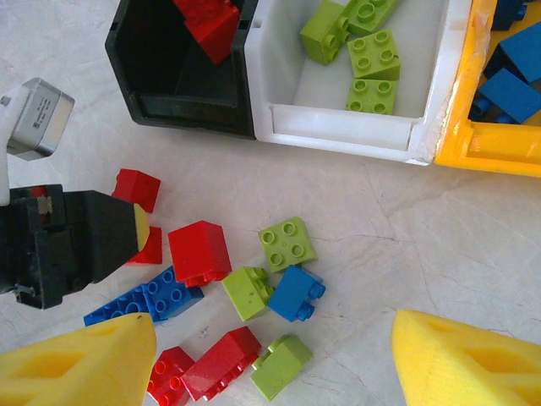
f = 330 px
Query: For the red lego at column 207, row 20 to reach the orange-yellow at column 482, row 139, which vertical direction in the image does it need to move?
(A) down (B) up
Result: (A)
Query: hand right of the red lego at column 207, row 20?
(A) No (B) Yes
Result: (B)
Query: Going from the red lego at column 207, row 20 to the black container at column 182, row 111, what are the camera-frame left/right, up/down and forward/back distances?
(A) left by 1.7 cm, then up by 8.1 cm, then back by 1.5 cm (B) left by 1.7 cm, then down by 8.1 cm, then back by 1.5 cm
Result: (B)
Query: Is the orange-yellow at column 482, row 139 sitting left or right of the red lego at column 207, row 20 in the photo?
(A) left (B) right
Result: (B)
Query: To be at the red lego at column 207, row 20, must the orange-yellow at column 482, row 139 go farther from the camera or closer to it?
(A) closer (B) farther
Result: (B)
